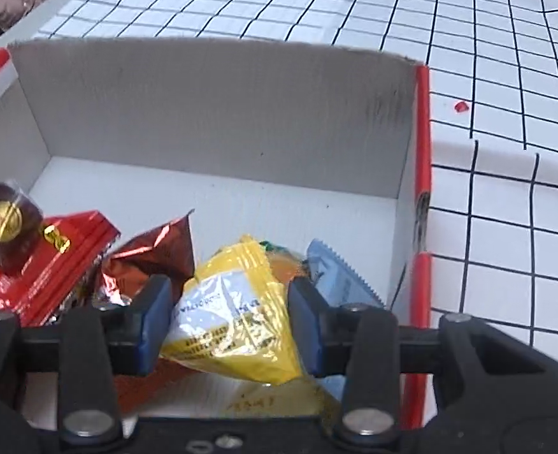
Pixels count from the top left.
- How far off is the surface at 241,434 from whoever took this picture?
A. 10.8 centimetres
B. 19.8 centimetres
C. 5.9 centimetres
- C. 5.9 centimetres
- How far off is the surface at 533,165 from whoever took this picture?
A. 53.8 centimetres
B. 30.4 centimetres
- B. 30.4 centimetres
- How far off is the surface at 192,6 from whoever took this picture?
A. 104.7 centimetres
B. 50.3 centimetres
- B. 50.3 centimetres
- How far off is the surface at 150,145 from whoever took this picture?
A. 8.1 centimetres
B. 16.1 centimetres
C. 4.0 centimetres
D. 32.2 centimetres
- D. 32.2 centimetres
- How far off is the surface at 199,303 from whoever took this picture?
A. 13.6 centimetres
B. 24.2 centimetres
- A. 13.6 centimetres
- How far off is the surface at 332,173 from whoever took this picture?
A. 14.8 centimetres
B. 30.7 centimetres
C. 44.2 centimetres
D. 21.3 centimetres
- B. 30.7 centimetres
